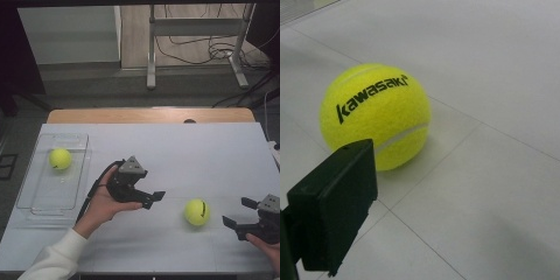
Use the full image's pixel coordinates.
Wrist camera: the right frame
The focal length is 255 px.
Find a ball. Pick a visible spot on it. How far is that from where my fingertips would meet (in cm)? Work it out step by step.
Where the fingertips would meet: pixel (475, 154), depth ≈ 11.2 cm
Ball: pixel (375, 116), depth ≈ 13.6 cm
Forward = object depth − fingertip depth = 13.6 − 11.2 = 2.4 cm
Right of the fingertips ≈ -5.2 cm
Down from the fingertips ≈ -1.9 cm
Total distance = √(forward² + right² + down²) = √(2.4² + (-5.2)² + (-1.9)²) = 6.0 cm
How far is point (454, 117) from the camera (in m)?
0.205
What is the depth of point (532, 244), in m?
0.134
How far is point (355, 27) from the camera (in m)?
0.347
